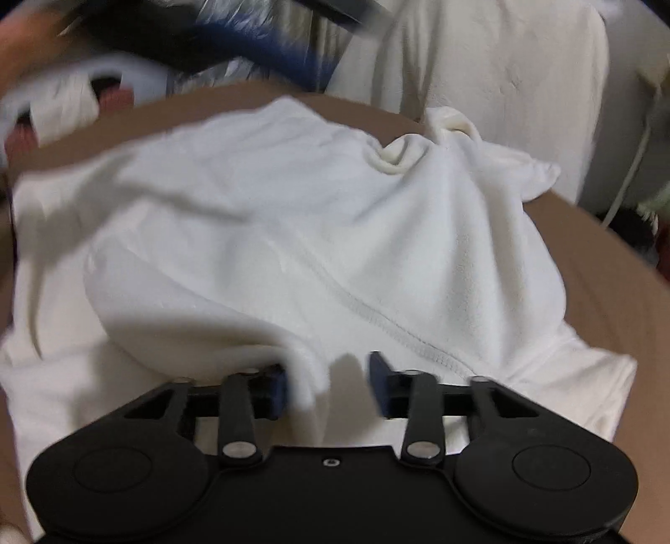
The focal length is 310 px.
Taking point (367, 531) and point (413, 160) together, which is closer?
point (367, 531)

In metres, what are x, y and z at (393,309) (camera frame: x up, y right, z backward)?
(-0.010, 0.040, -0.206)

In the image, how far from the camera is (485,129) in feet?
2.373

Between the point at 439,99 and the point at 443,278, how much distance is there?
2.504 feet

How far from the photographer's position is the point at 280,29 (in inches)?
37.16

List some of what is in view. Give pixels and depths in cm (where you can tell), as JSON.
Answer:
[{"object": "collar", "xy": [402, 155], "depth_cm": 32.9}, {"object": "white fleece garment", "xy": [293, 234], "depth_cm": 23.8}, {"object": "brown counter", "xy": [607, 268]}]

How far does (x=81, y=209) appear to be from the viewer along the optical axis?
23.0cm

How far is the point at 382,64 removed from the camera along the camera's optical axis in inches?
32.16

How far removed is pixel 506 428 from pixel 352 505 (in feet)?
0.132

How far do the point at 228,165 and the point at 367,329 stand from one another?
24.6 centimetres

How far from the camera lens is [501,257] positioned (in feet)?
0.748

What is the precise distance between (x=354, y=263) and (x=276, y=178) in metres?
0.139

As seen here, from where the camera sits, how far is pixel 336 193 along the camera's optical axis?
28.7 centimetres

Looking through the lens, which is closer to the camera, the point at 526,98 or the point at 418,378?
the point at 418,378

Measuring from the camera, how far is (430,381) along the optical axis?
0.092 metres

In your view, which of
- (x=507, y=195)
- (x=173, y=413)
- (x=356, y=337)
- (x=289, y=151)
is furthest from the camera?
(x=289, y=151)

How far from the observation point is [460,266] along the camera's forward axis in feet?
0.737

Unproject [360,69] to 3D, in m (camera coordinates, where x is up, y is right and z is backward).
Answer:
(0.778, 0.092, -0.874)
